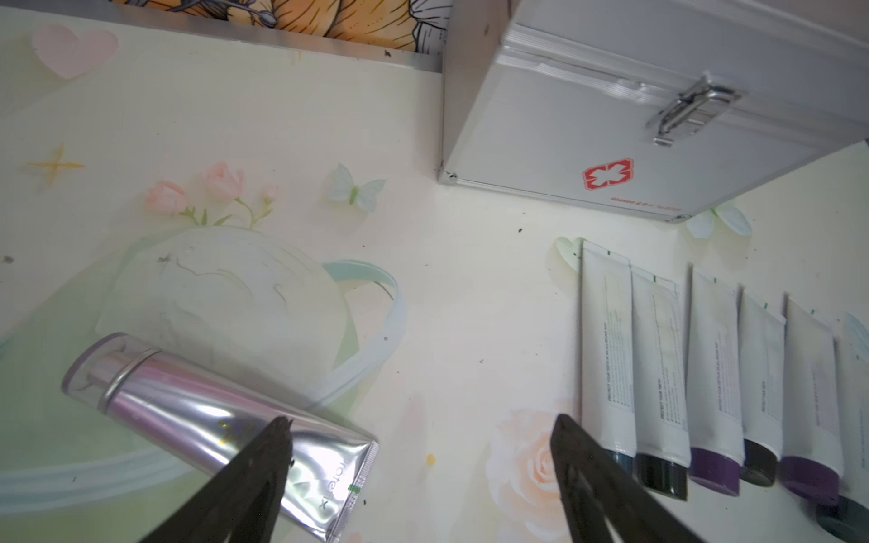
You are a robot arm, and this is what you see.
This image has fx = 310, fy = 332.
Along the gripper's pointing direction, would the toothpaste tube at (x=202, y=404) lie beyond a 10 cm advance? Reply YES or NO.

NO.

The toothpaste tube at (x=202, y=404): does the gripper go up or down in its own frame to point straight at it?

You'd move down.

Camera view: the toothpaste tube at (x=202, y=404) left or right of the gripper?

Left, as far as I can tell.

